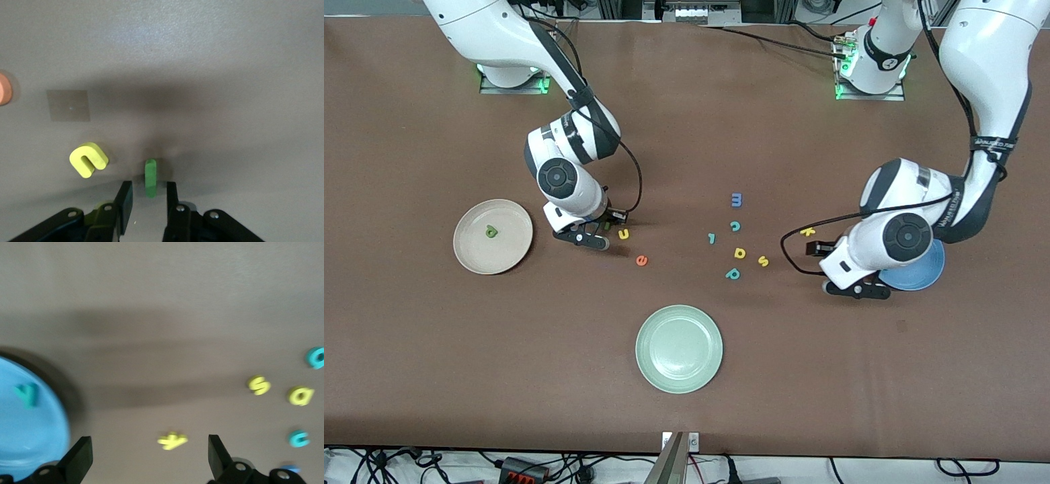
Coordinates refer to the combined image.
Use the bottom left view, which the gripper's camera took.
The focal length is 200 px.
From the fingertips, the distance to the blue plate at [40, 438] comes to 19.9 cm.
